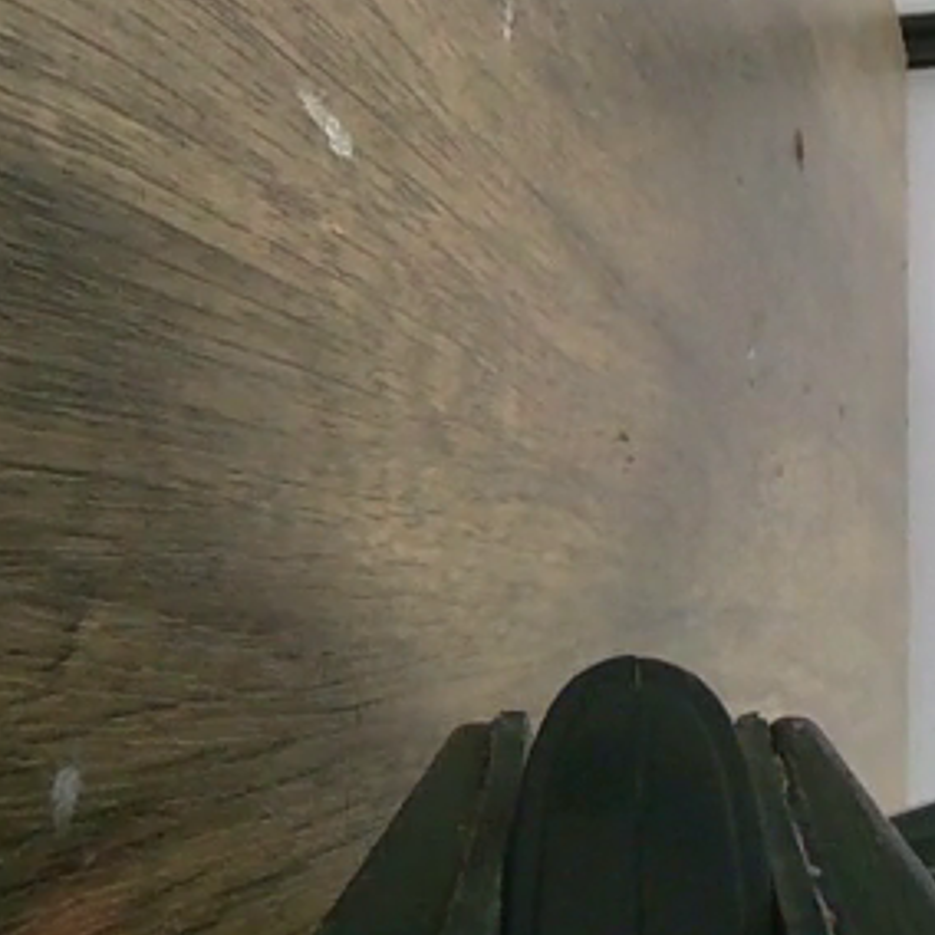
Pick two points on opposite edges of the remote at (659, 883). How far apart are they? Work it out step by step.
Real size ≈ 1.5 cm
Opposite edges: (505, 883), (772, 883)
Size in pixels = 772 - 505 = 267 px
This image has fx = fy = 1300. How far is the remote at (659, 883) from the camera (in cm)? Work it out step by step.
Depth = focal length × real size / size in pixels = 1300 × 1.5 / 267 = 7.3 cm
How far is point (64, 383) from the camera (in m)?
0.08
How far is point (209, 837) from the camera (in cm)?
9.6
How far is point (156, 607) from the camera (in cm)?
9.1
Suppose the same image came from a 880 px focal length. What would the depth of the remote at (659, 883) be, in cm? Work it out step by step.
Depth = focal length × real size / size in pixels = 880 × 1.5 / 267 = 4.9 cm
